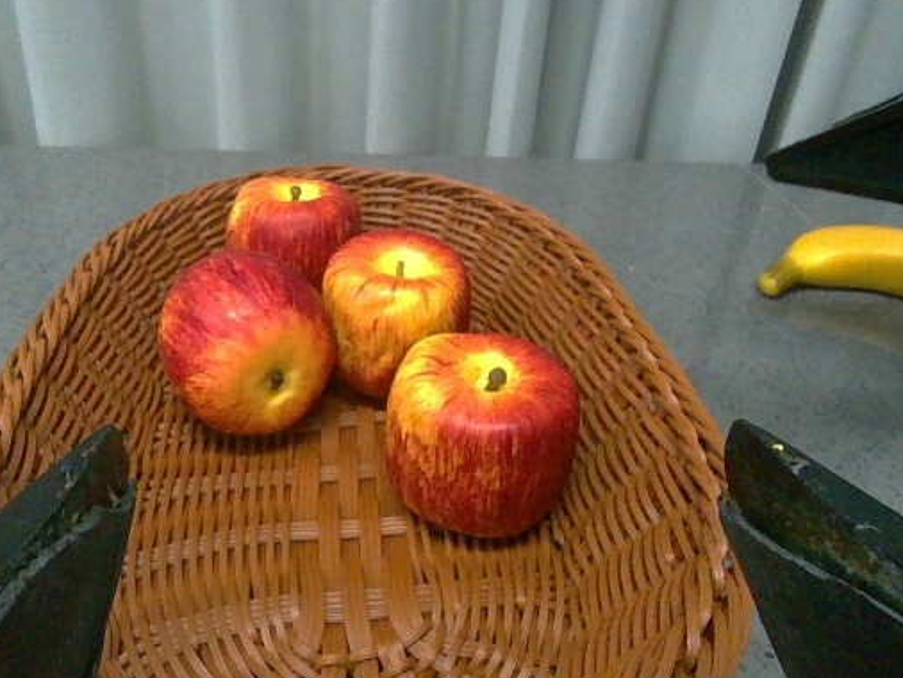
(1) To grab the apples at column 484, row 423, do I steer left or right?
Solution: right
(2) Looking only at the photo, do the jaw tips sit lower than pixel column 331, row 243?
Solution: yes
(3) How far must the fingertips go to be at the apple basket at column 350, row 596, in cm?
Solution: 16.2 centimeters
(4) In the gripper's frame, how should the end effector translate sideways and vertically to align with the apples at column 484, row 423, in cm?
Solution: right: 3.5 centimeters and down: 8.5 centimeters
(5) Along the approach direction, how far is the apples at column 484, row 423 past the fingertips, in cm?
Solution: 10.0 centimeters
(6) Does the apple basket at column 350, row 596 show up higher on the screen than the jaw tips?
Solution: no
